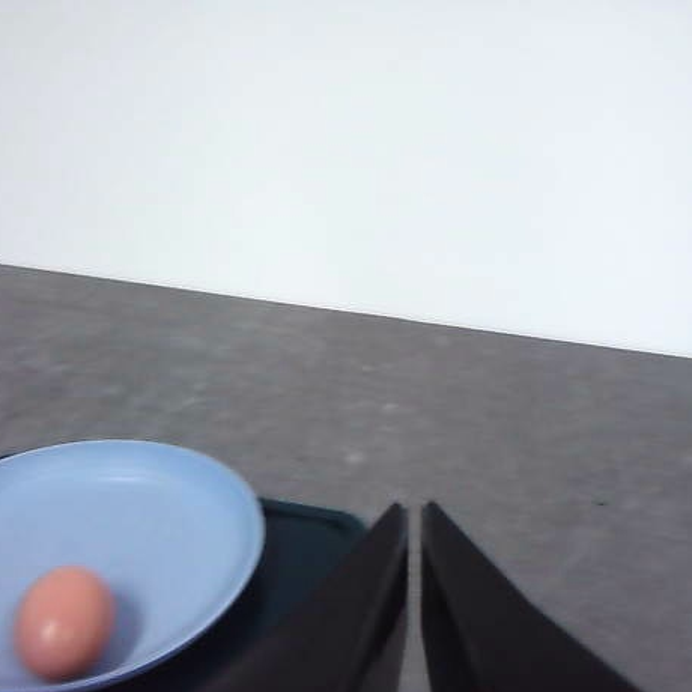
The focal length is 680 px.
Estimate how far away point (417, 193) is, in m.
0.715
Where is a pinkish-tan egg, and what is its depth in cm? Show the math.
Location: (65, 613)
Endpoints: (21, 601), (106, 644)
Apparent span = √((106 - 21)² + (644 - 601)²) = 95 px
Real span ≈ 4.5 cm
Distance from the camera = focal length × real span / apparent span = 680 × 4.5 / 95 = 32.2 cm
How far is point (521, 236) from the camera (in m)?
0.726
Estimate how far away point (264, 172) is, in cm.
71.8
